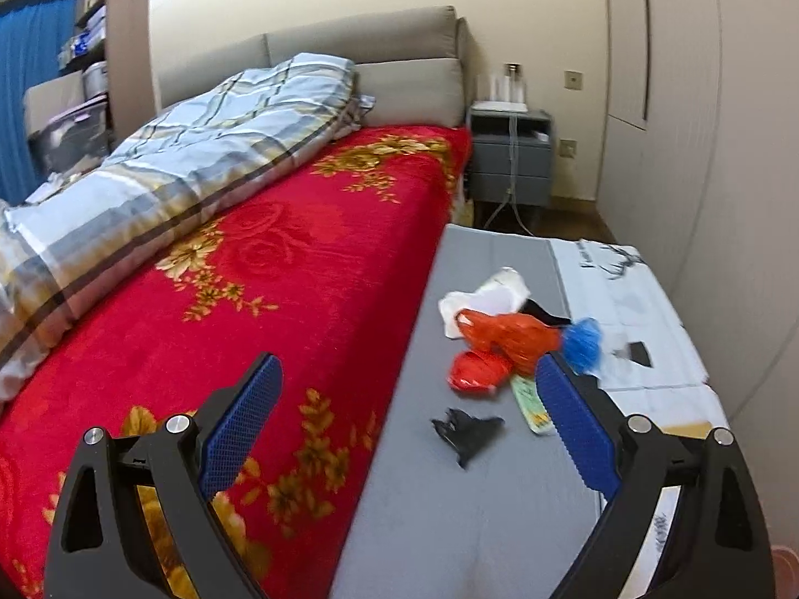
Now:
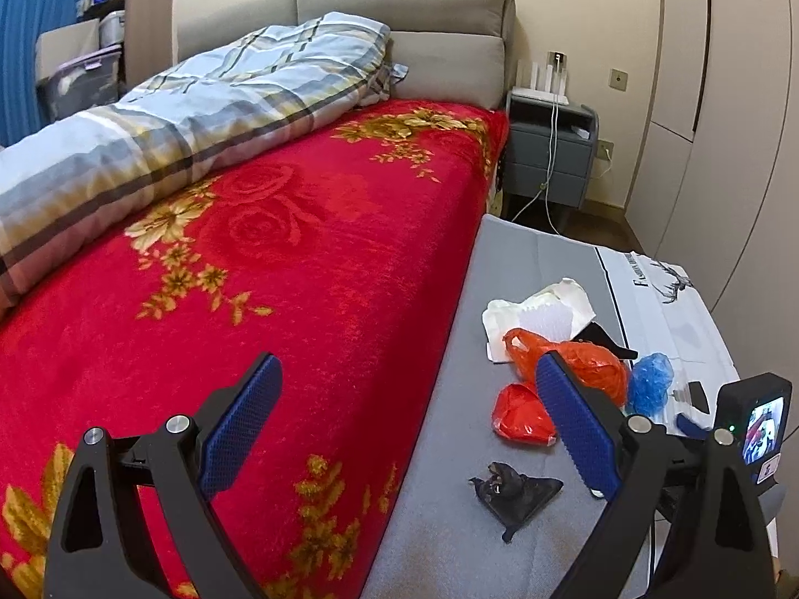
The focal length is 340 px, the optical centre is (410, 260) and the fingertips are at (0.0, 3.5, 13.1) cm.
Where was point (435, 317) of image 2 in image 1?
[400, 307]
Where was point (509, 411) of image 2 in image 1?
[460, 370]
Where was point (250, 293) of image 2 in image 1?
[262, 297]
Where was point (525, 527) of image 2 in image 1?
[477, 455]
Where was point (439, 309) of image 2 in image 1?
[404, 301]
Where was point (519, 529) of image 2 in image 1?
[471, 457]
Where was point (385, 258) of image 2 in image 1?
[356, 266]
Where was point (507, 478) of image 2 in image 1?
[461, 419]
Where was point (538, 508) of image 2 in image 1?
[486, 441]
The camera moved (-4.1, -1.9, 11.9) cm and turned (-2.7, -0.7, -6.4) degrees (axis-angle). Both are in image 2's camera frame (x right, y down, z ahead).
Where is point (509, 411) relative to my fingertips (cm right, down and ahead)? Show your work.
Match in image 1: (460, 370)
Lens distortion: too large to triangulate
Estimated depth ≈ 28.2 cm
Right of the camera ≈ 9.1 cm
Down from the camera ≈ 13.9 cm
From the fingertips = (right, down, depth) - fingertips = (9.1, 13.9, 28.2) - (0.0, 3.5, 13.1) = (9.1, 10.4, 15.1) cm
Would closing now pinch that exact spot? no
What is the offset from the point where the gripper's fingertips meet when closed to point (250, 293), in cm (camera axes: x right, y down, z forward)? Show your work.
Match in image 1: (262, 297)
Lens distortion: small
Corrected for the turn = (262, 297) rotated by (2.7, 0.7, 6.4) degrees = (265, 264)
Shift in y = 264 - 293 = -29 px
Pixels from centre = 264 - 260 = 4 px
Depth = (focal length · move down - pixels from centre · move ahead) / shift = (340 · (-1.9) - 4 · 11.9) / (-29) = (-646 - 47.6) / (-29) = -693.6 / (-29) = 23.9 cm
Right of the camera ≈ -12.3 cm
Down from the camera ≈ 2.5 cm
From the fingertips = (right, down, depth) - fingertips = (-12.3, 2.5, 23.9) - (0.0, 3.5, 13.1) = (-12.3, -1.0, 10.8) cm
Would closing now pinch that exact spot? no
